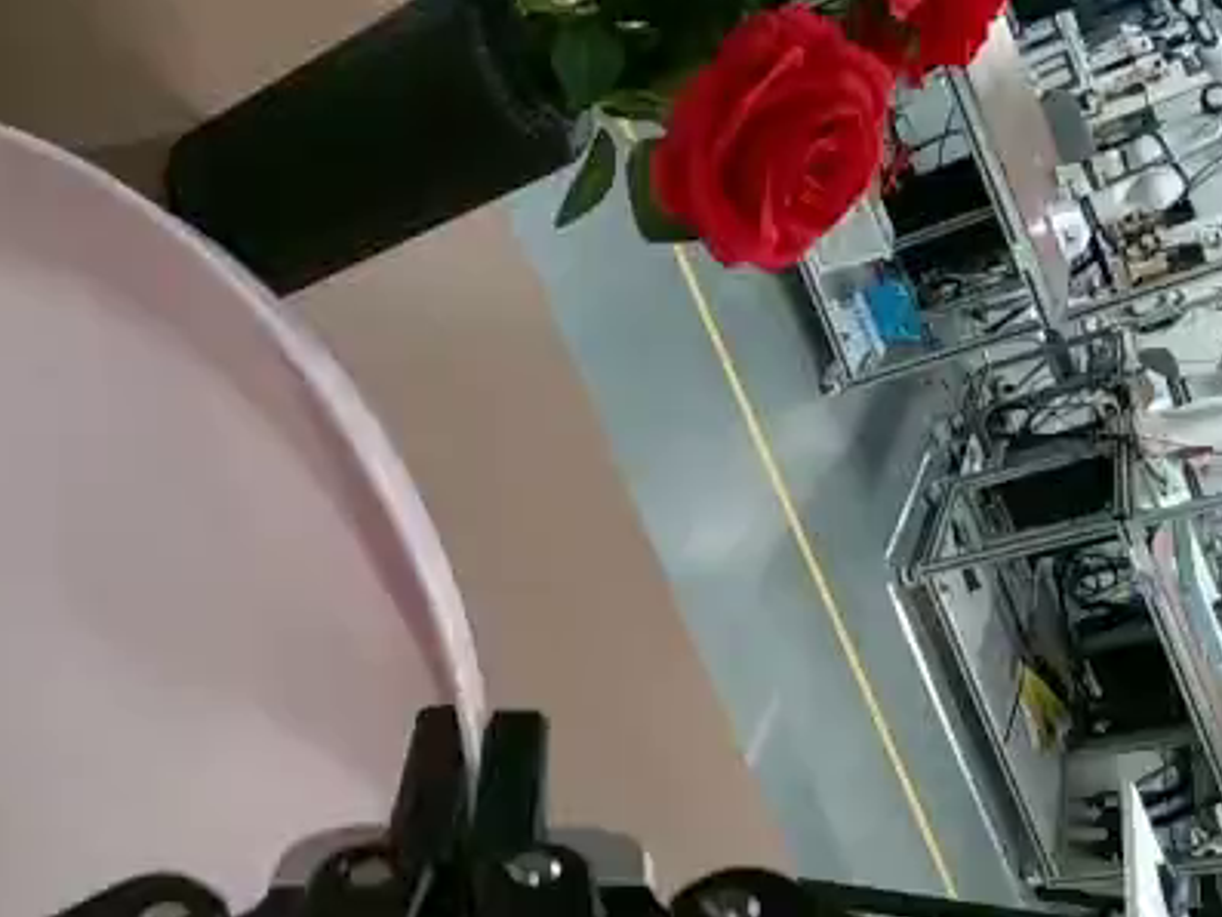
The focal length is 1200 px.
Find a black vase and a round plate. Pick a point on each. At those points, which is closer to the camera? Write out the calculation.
Black vase: at (423, 118), depth: about 50.5 cm
Round plate: at (7, 573), depth: about 18.5 cm
Comparison: 18.5 < 50.5
Answer: round plate
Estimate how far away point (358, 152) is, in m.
0.52
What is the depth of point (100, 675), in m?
0.18
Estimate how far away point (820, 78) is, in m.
0.42
